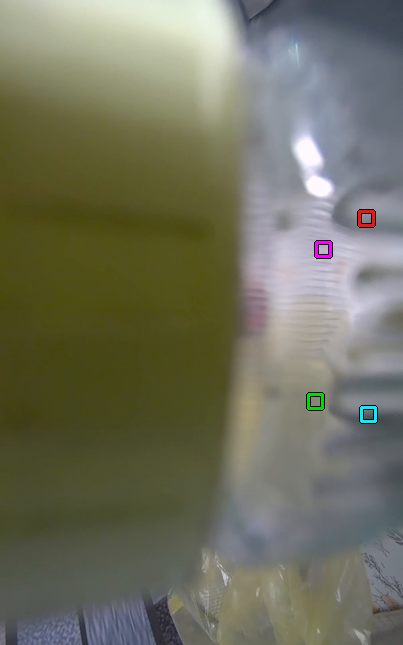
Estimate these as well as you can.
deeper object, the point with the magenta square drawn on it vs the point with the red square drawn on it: The point with the magenta square drawn on it.
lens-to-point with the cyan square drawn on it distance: 7 centimetres.
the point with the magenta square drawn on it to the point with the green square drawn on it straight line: 6 centimetres.
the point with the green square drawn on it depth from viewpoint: 9 centimetres.
